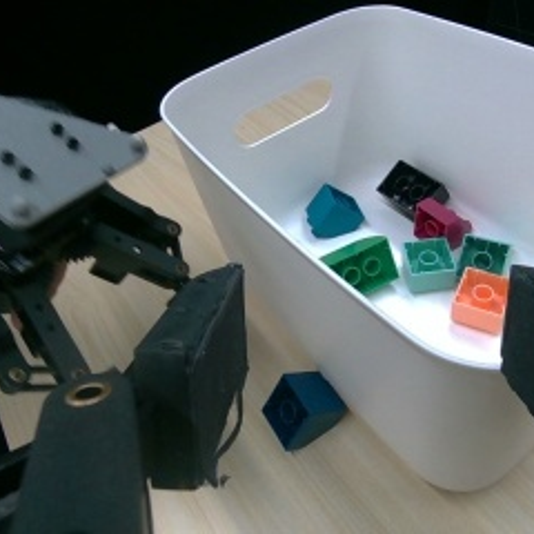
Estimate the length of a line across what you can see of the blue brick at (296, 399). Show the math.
Physical size ≈ 4.1 cm
Opposite edges: (281, 376), (320, 435)
Size in pixels = √((320 - 281)² + (435 - 376)²) = 71 px
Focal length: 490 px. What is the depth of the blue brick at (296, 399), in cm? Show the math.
Distance = focal length × physical size / size in pixels = 490 × 4.1 / 71 = 28.3 cm
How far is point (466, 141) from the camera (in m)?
0.34
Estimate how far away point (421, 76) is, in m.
0.34
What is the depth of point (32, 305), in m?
0.20
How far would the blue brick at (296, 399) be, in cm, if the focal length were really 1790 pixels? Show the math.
Distance = focal length × physical size / size in pixels = 1790 × 4.1 / 71 = 103.4 cm
